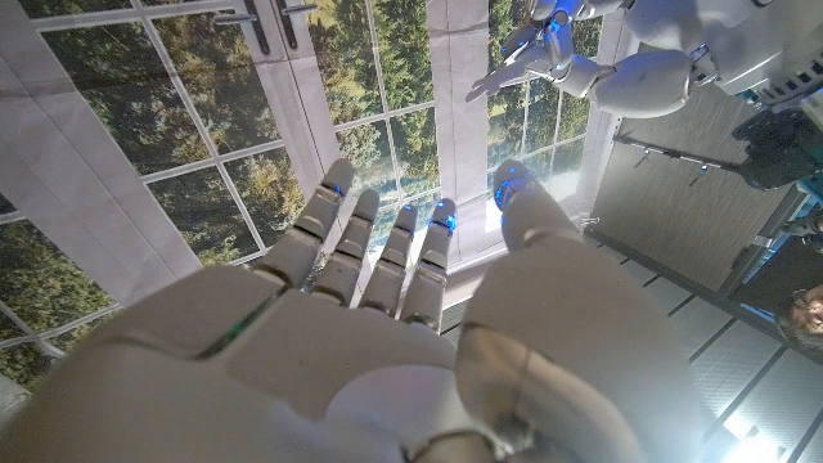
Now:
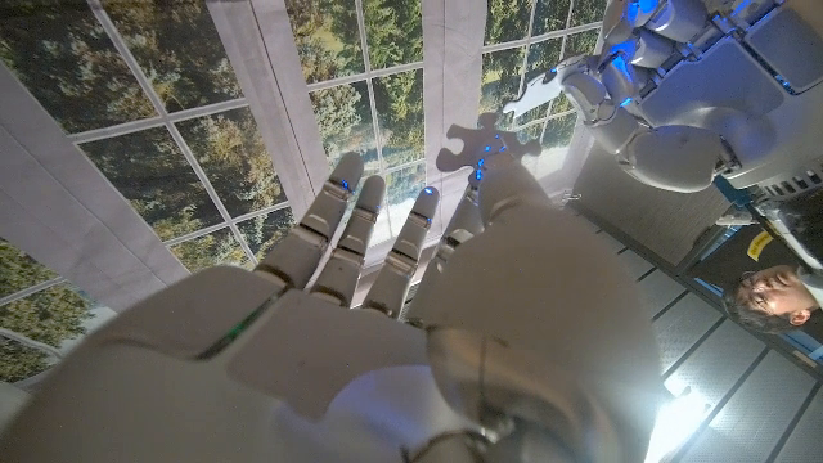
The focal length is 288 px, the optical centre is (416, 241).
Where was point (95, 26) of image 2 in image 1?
[171, 89]
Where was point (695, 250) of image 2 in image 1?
[734, 273]
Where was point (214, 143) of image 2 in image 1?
[254, 179]
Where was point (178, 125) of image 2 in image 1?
[226, 165]
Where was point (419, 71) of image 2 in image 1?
[431, 109]
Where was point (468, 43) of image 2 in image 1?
[473, 83]
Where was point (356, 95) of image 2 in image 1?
[376, 133]
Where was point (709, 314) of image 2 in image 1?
[764, 343]
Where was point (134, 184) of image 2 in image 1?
[186, 217]
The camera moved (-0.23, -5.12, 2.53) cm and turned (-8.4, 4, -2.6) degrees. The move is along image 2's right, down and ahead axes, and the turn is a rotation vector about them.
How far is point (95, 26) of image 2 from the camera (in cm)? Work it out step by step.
Match in image 1: (171, 89)
Lens distortion: small, but non-square pixels can throw off triangulation
Depth: about 35.6 cm
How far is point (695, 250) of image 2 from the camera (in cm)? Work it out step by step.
Match in image 1: (734, 273)
Lens distortion: small
Corrected for the turn = (734, 273) rotated by (8.4, -4, 2.6) degrees = (689, 243)
Shift in y = 243 - 250 = -7 px, too small to triangulate
Depth: about 164.8 cm
